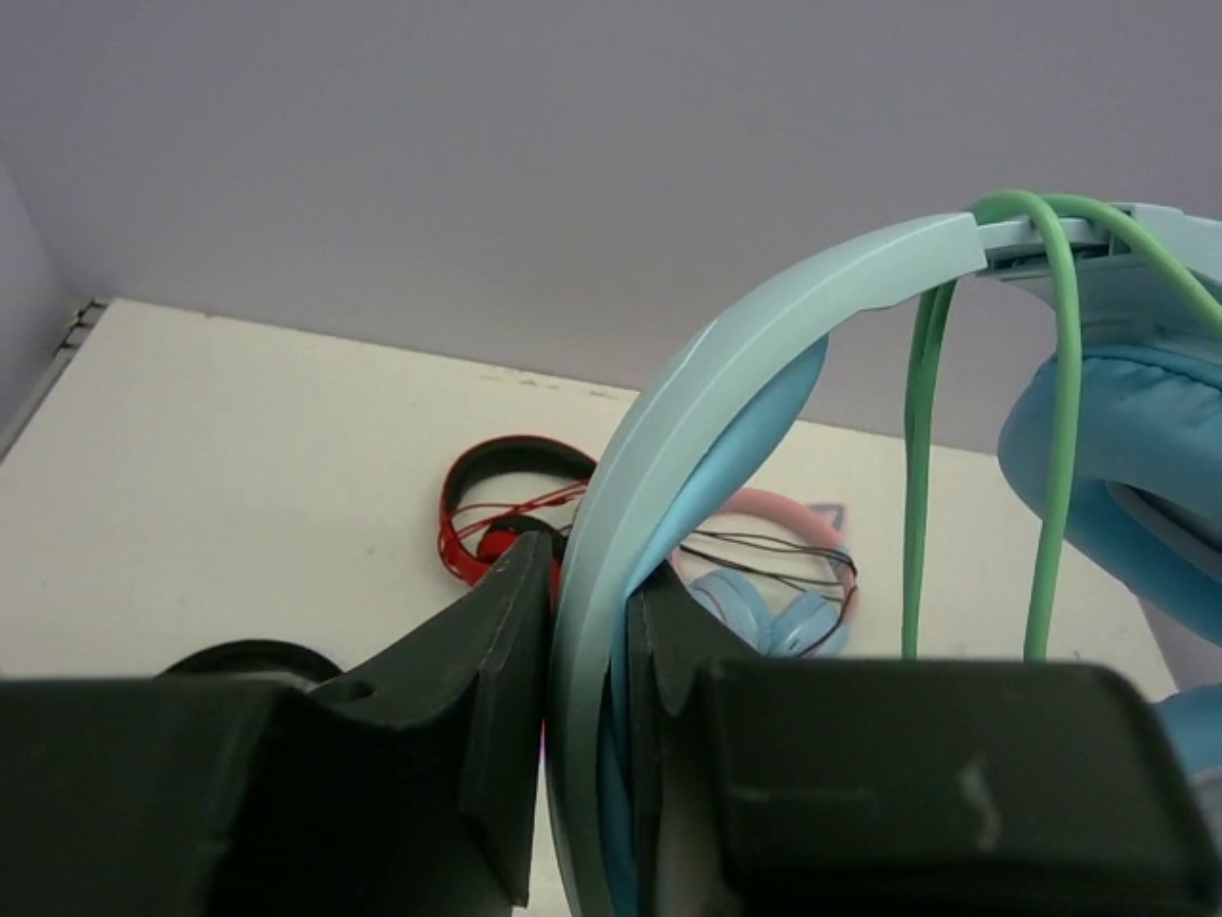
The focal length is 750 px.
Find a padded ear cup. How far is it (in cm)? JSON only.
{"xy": [728, 593], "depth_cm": 59.3}
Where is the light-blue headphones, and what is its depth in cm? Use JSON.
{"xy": [1127, 396], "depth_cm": 14.8}
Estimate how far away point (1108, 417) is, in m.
0.152
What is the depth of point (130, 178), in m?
0.632
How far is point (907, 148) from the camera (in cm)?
59.6
